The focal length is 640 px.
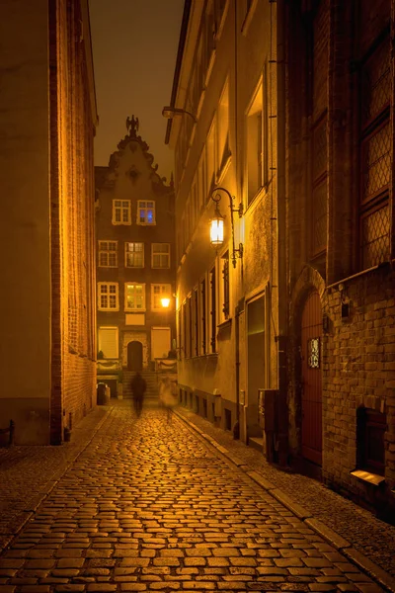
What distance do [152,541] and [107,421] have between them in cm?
1372

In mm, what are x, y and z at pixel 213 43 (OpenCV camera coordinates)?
(457, -7071, 17969)

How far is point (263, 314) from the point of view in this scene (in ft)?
42.4

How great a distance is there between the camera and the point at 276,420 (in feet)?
33.1

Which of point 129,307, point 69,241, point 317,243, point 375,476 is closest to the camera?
point 375,476

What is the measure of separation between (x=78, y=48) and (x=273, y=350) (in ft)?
48.3

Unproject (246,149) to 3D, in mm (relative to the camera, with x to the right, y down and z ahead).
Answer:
(1011, -3032, 13258)

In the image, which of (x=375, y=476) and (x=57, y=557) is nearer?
(x=57, y=557)

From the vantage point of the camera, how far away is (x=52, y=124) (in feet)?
44.0

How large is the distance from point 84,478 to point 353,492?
152 inches

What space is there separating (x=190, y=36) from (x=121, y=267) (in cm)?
2194

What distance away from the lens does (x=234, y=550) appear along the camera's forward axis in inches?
214

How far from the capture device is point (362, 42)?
25.8ft

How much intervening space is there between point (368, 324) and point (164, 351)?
3682cm

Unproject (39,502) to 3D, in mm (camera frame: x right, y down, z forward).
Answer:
(-1796, 2348, 7312)

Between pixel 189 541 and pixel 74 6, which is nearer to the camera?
pixel 189 541

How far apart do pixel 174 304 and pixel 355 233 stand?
120 feet

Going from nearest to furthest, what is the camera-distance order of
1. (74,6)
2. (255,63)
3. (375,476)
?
(375,476) < (255,63) < (74,6)

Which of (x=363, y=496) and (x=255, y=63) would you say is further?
(x=255, y=63)

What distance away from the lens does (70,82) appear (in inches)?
701

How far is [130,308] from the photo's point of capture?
43031 mm

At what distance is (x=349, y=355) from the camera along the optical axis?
7496 millimetres

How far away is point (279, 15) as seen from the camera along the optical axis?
1033cm
